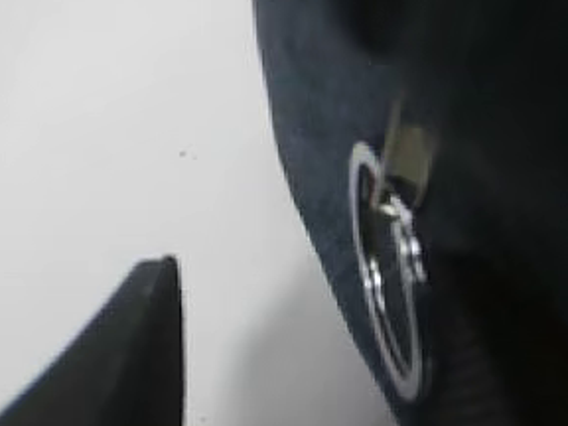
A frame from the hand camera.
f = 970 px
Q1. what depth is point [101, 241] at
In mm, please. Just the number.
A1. 194

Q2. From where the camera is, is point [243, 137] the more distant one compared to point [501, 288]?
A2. yep

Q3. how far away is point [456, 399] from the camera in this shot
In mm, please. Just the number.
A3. 103

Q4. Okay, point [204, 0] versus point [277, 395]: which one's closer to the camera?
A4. point [277, 395]

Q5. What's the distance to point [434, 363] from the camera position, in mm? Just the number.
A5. 111

